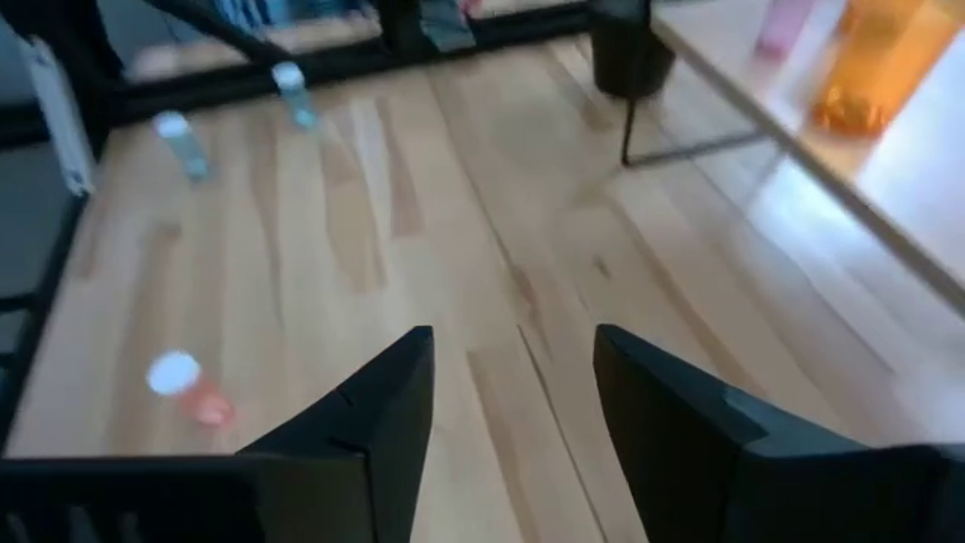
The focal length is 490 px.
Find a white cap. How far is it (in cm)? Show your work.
Location: (175, 368)
Edges: (148, 373), (199, 373)
Size in pixels = 199 − 148 = 51 px
Actual size ≈ 2.9 cm
Depth = focal length × actual size / size in pixels = 490 × 2.9 / 51 = 27.9 cm
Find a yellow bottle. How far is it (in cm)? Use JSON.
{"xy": [896, 42], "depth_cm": 23.4}
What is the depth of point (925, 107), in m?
0.278
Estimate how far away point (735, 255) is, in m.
0.401
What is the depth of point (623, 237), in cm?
42.2
